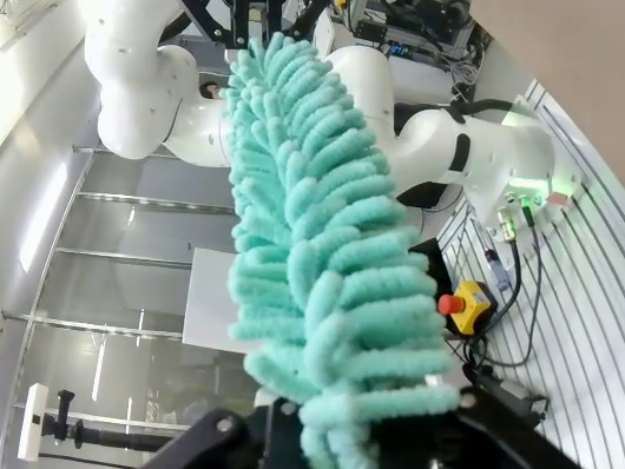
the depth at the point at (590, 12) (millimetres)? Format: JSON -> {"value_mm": 408}
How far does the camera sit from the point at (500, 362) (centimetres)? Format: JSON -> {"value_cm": 58.0}
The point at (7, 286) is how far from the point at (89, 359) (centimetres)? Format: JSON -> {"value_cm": 76.4}
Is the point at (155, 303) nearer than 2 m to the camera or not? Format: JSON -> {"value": false}
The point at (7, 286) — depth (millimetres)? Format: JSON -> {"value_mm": 2325}
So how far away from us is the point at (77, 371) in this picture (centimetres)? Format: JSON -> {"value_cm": 254.1}
